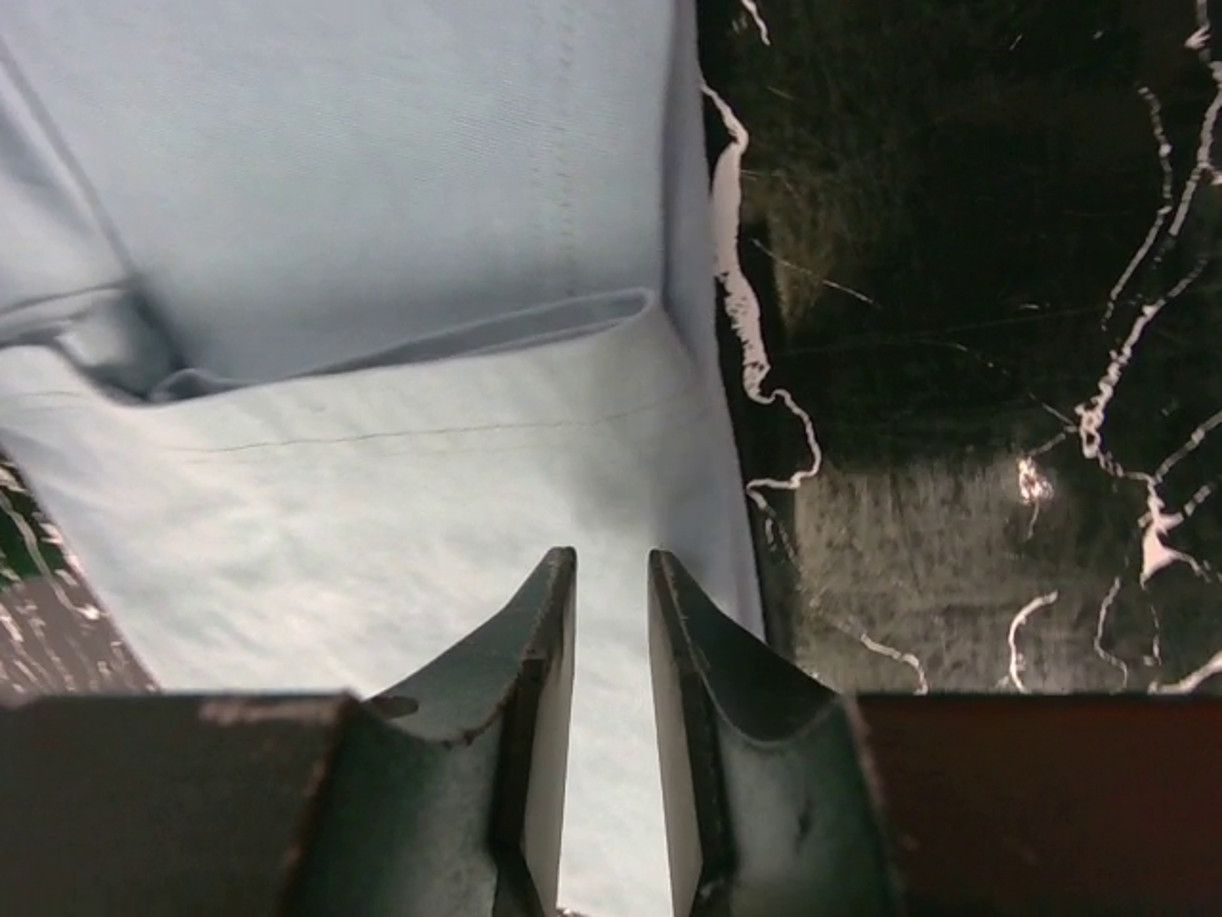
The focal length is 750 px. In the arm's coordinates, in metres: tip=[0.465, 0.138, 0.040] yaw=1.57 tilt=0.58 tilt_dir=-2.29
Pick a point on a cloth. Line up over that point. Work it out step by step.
Cloth: pixel (405, 230)
Going straight down, the gripper lands at: (650, 516)
Offset right in the image ≈ -0.058 m
Offset up in the image ≈ 0.056 m
Image right, in the arm's axes = (cos(yaw), sin(yaw)) = (cos(1.57), sin(1.57)) = (0.001, 1.000)
Image up, in the arm's axes = (-sin(yaw), cos(yaw)) = (-1.000, 0.001)
Move = offset right · image right + offset up · image up = -0.058 · (0.001, 1.000) + 0.056 · (-1.000, 0.001) = (-0.056, -0.058) m
Goal = tip + move = (0.465, 0.138) + (-0.056, -0.058) = (0.409, 0.080) m
Length of the move = √((-0.056)² + (-0.058)²) = 0.081 m
Lined up to begin with (within 0.02 m)? 0.081 ≥ 0.02, so no
